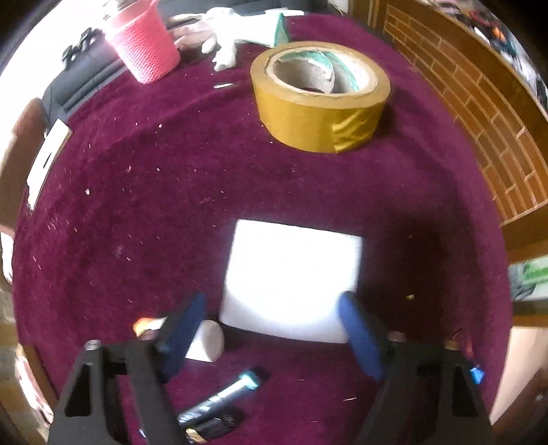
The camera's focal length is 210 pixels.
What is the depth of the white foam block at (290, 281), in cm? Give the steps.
Actual span ≈ 7.0 cm
Opposite edges: (282, 337), (299, 227)
Span in the image = √((299 - 282)² + (337 - 227)²) = 111 px
Distance from the camera = focal length · actual span / span in the image = 210 · 7.0 / 111 = 13.2 cm
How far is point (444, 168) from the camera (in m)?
0.137
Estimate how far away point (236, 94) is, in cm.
18.3
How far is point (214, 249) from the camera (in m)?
0.150
